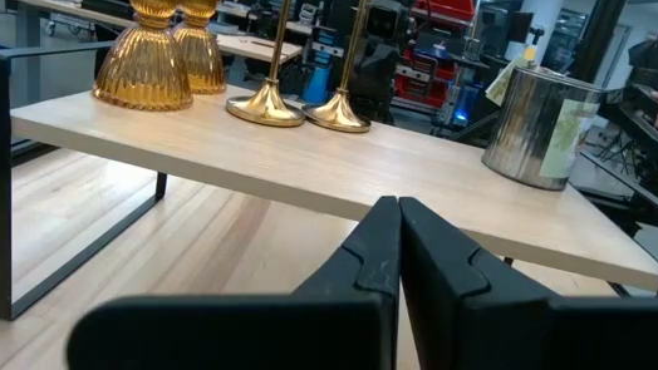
Q1. Which side edge of the image, right or left, would the silver cylinder at pixel [550, 107] reach if pushed sideways along the longest route out?
A1. left

Q2. From the camera's view, if a tape measure were pulled out from the silver cylinder at pixel [550, 107] to reach the gripper, which way would it extend, right or left?
A2. left

